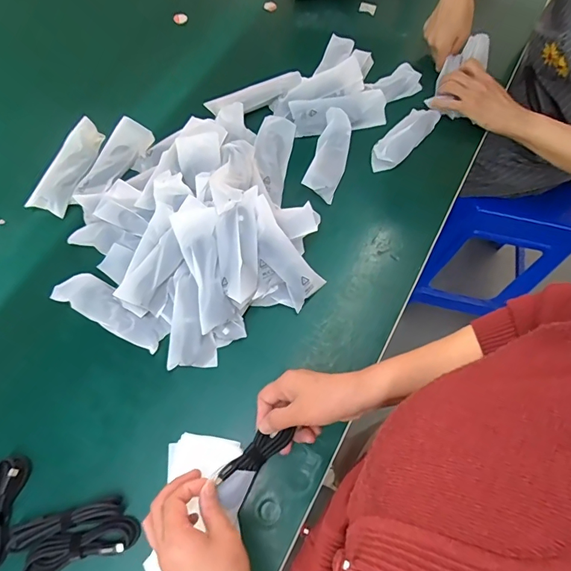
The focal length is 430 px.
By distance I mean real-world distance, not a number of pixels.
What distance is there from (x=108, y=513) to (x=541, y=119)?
79.1cm

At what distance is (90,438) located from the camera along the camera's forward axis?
20.14 inches

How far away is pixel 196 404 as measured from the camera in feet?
1.747

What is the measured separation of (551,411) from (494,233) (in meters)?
0.873

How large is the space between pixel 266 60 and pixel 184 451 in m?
0.718

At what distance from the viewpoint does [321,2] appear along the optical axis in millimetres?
816

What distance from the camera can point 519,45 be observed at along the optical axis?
113.7cm

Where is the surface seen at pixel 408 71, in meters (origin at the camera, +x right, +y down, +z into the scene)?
(0.214, -0.373, 0.745)

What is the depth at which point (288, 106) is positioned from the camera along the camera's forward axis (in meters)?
0.684

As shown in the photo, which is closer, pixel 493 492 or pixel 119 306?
pixel 493 492

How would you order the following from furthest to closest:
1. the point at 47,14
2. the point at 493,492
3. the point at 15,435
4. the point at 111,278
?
the point at 47,14 → the point at 111,278 → the point at 15,435 → the point at 493,492

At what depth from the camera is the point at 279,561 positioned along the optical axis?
463mm

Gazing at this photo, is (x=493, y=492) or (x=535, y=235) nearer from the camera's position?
(x=493, y=492)

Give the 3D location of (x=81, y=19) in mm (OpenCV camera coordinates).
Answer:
(-377, -491, 787)

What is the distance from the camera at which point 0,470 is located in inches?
18.58

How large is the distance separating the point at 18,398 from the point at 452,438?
510 mm

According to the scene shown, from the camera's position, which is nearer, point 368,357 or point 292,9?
point 368,357

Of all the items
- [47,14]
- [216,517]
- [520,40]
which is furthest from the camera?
[520,40]

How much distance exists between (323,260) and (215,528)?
1.174 feet

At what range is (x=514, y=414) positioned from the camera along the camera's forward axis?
0.198 m

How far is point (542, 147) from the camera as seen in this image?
2.120ft

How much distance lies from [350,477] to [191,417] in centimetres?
23.4

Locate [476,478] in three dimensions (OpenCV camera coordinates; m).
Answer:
(0.086, 0.087, 0.192)
